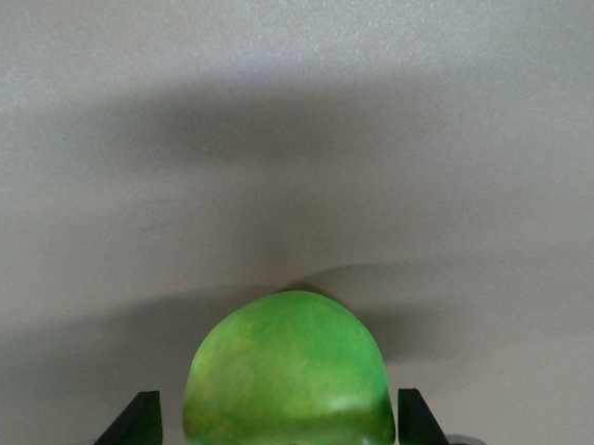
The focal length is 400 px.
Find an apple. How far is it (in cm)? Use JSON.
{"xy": [288, 416], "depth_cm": 12.5}
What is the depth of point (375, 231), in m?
0.168
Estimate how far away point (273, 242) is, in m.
0.172
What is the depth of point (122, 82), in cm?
14.8
